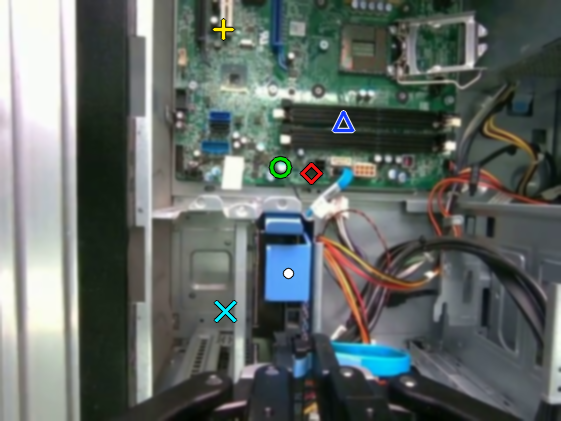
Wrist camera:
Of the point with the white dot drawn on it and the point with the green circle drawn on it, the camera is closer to the point with the white dot drawn on it.
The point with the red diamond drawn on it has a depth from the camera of 0.296 metres.
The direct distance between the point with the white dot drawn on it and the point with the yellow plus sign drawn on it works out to 0.214 metres.
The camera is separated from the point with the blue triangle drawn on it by 0.292 metres.
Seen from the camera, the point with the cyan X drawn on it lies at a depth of 0.311 metres.
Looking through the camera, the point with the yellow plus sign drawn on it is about 0.274 metres away.
